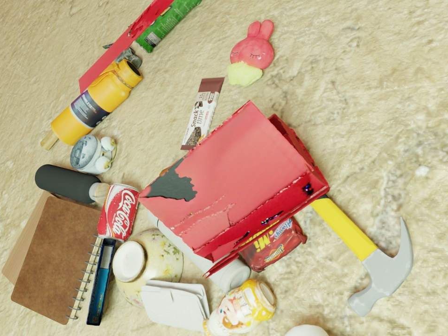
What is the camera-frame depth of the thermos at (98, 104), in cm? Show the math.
Opposite edges: (46, 149), (133, 65)
True size across the view ≈ 27.6 cm
Size in pixels = √((133 − 46)² + (149 − 65)²) = 121 px
Focal length ≈ 430 px
Distance from the camera = focal length × true size ÷ size in pixels = 430 × 27.6 ÷ 121 = 98.1 cm
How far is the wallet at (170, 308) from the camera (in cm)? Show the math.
Opposite edges: (142, 304), (208, 304)
True size across the view ≈ 10.4 cm
Size in pixels = 208 − 142 = 66 px
Distance from the camera = focal length × true size ÷ size in pixels = 430 × 10.4 ÷ 66 = 67.8 cm
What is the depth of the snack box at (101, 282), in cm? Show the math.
Opposite edges: (109, 238), (92, 325)
True size across the view ≈ 16.1 cm
Size in pixels = √((109 − 92)² + (325 − 238)²) = 89 px
Distance from the camera = focal length × true size ÷ size in pixels = 430 × 16.1 ÷ 89 = 77.8 cm
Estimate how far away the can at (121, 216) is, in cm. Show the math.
Opposite edges: (125, 184), (112, 238)
True size across the view ≈ 10.8 cm
Size in pixels = √((125 − 112)² + (238 − 184)²) = 56 px
Distance from the camera = focal length × true size ÷ size in pixels = 430 × 10.8 ÷ 56 = 82.9 cm
